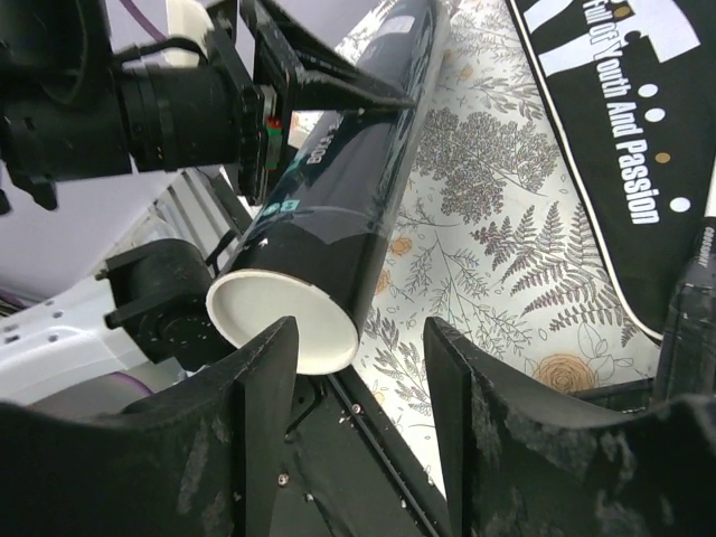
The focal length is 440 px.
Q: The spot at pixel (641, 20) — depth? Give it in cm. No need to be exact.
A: It's roughly 34 cm from the lens.
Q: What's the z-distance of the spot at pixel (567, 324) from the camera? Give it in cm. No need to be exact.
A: Maybe 30 cm.
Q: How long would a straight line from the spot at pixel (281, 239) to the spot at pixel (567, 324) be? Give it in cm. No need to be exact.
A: Approximately 22 cm.
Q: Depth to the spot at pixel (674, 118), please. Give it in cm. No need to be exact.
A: The depth is 31 cm.
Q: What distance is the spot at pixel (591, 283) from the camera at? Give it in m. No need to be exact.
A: 0.31 m, roughly.
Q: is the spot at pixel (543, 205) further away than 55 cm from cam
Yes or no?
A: no
